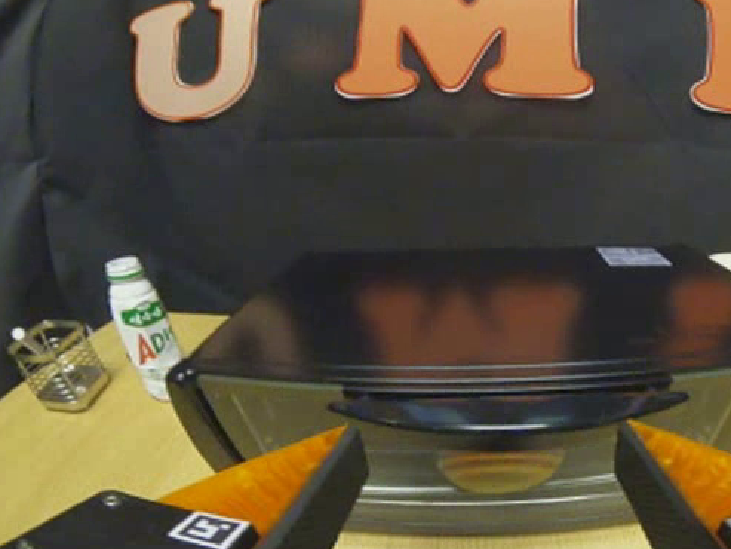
Query: What depth does the camera see point (530,20) at? Round it. Say it as you would aloud.
Result: fifty-eight centimetres
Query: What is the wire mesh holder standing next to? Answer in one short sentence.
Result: It is next to a white bottle on the table.
Query: Give me the depth of the dark curved handle at pixel (510,408). Round it. Say it as you would aloud.
Result: eighteen centimetres
Query: What's the range from the camera to the green label at pixel (140,319)? Round it. Say it as you would aloud.
Result: forty-six centimetres
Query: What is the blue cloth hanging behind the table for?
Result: The cloth is black, not blue; it's a backdrop.
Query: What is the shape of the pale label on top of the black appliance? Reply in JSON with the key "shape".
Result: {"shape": "rectangular"}
